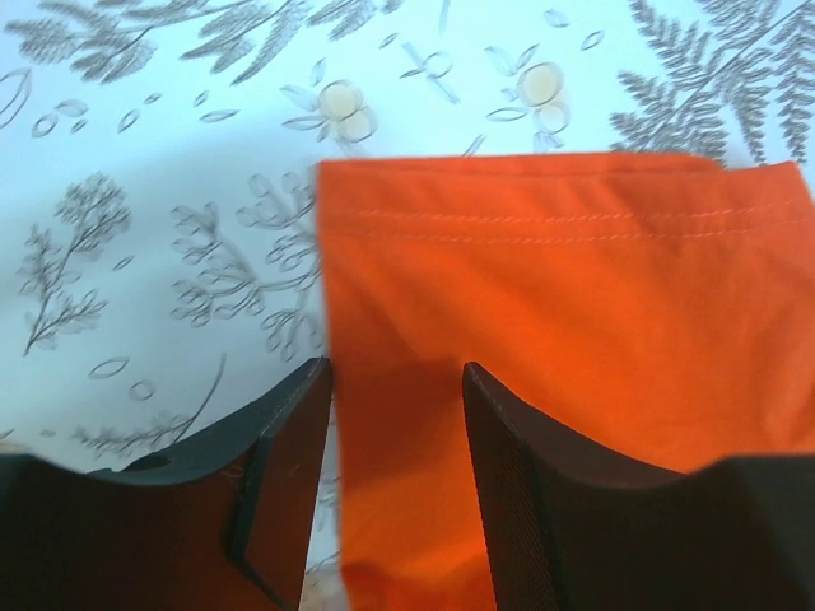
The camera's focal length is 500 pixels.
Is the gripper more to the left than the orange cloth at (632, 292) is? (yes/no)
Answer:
Yes
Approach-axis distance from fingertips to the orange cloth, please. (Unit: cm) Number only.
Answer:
2.3
